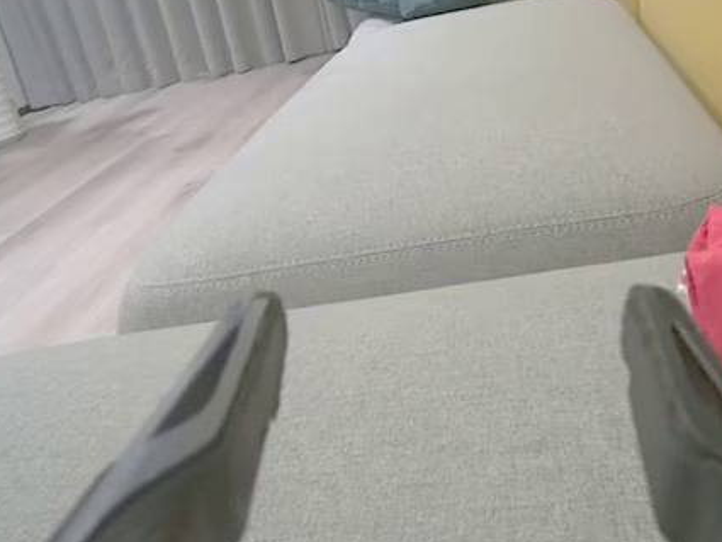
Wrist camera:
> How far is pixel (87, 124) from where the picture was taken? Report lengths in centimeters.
350.7 cm
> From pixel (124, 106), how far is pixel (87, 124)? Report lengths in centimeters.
25.8 cm
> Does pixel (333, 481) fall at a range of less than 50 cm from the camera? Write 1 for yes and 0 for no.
1
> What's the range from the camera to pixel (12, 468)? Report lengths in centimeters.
39.7 cm
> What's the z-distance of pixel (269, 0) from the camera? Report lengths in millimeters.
3826 mm
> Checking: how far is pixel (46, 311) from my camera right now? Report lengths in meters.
1.681 m
